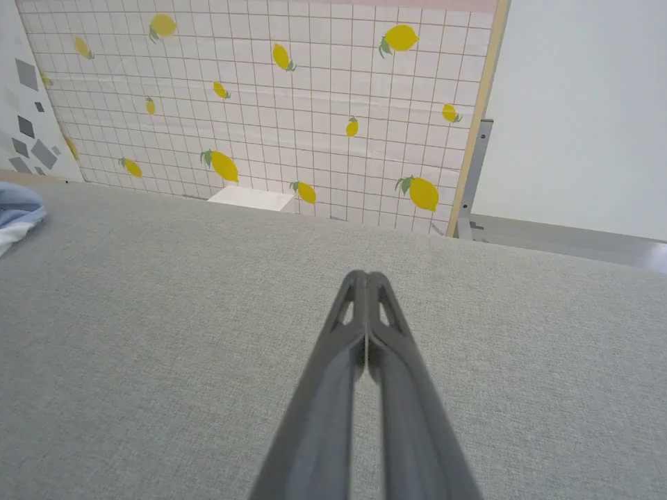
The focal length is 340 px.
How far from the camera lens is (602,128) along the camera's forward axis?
841 millimetres

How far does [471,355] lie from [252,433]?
0.555 feet

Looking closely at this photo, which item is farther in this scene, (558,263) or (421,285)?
(558,263)

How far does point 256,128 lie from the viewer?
946 millimetres

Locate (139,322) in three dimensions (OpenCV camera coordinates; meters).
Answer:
(-0.161, 0.061, 0.292)

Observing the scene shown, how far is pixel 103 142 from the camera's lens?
112.8cm

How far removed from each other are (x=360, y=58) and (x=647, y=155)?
800 mm

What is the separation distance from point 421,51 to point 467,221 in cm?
51.9

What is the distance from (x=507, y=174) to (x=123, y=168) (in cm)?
123.2

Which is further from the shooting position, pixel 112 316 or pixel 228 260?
pixel 228 260

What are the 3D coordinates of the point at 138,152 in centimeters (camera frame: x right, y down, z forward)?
(-61.9, -31.1, 111.0)

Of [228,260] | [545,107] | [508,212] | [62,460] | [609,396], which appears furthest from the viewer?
[508,212]

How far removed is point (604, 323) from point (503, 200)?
2.633 ft

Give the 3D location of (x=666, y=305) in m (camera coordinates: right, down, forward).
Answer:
(0.352, 0.059, 0.331)

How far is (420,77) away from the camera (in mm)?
759

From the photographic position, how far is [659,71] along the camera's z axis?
738 millimetres

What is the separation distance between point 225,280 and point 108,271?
0.398 feet

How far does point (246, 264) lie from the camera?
36.1 centimetres

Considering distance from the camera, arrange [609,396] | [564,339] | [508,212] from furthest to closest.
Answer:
1. [508,212]
2. [564,339]
3. [609,396]

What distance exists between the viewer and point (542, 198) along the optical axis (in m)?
0.982

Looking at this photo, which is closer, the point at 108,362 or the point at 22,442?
the point at 22,442

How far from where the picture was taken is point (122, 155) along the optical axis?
1134 mm

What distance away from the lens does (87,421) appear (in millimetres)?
223
